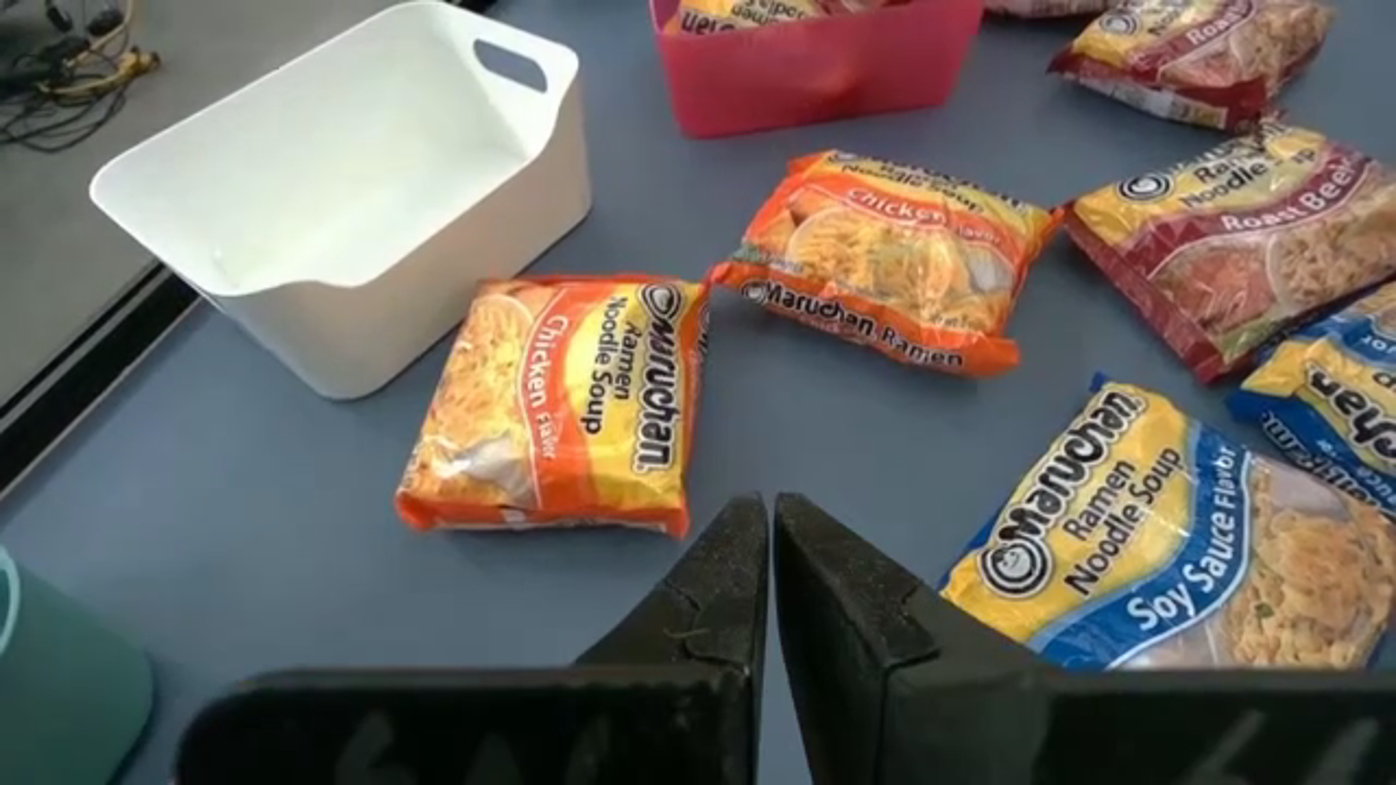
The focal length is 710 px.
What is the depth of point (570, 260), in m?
0.372
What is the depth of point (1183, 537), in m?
0.227
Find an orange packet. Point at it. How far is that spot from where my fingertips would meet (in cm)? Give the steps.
Where the fingertips would meet: pixel (769, 522), depth ≈ 11.0 cm
Orange packet: pixel (563, 404), depth ≈ 27.2 cm
Forward = object depth - fingertip depth = 27.2 - 11.0 = 16.2 cm
Right of the fingertips ≈ -6.4 cm
Down from the fingertips ≈ -1.7 cm
Distance = sqrt(forward^2 + right^2 + down^2) = sqrt(16.2^2 + (-6.4)^2 + (-1.7)^2) = 17.5 cm
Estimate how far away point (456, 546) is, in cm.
27.9
